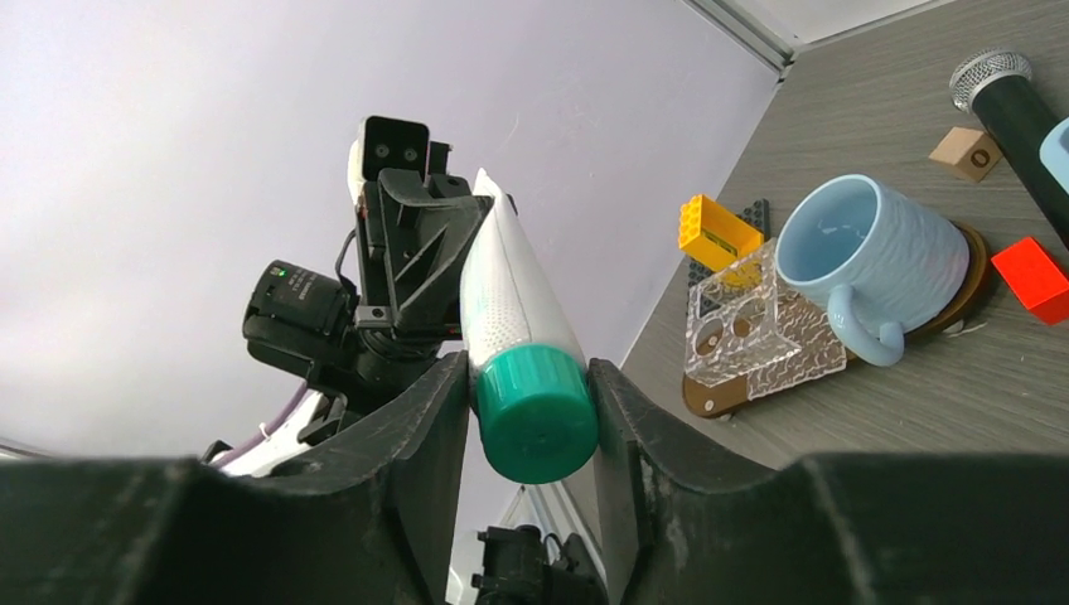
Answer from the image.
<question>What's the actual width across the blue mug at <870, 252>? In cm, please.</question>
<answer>12 centimeters</answer>
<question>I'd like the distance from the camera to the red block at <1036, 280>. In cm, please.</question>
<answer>34 centimeters</answer>
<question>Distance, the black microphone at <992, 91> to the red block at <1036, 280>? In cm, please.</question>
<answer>17 centimeters</answer>
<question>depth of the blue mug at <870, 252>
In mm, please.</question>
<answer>359 millimeters</answer>
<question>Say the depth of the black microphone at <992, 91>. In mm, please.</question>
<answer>410 millimeters</answer>
